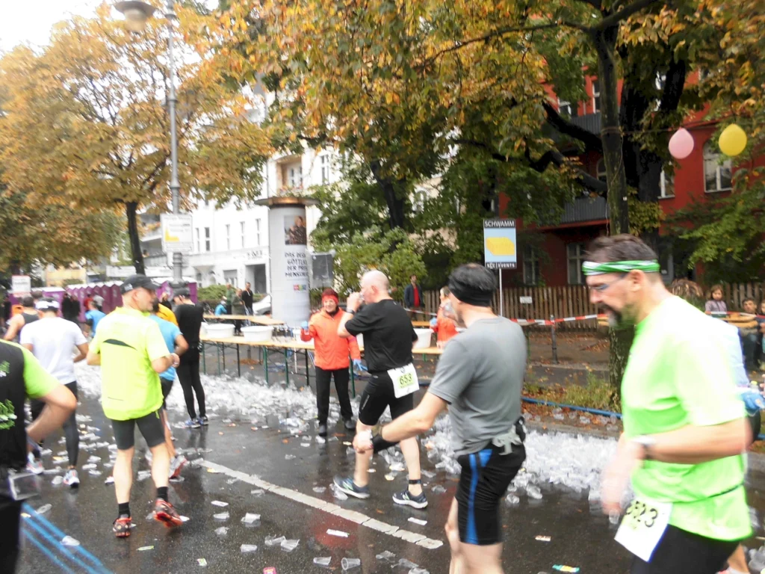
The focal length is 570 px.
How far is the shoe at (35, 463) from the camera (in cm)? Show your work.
Edge pixels: (33, 453), (33, 473)
True size across the view ≈ 18.6 cm
Apparent size = 473 - 453 = 20 px
Distance = focal length · true size / apparent size = 570 · 18.6 / 20 = 530.1 cm
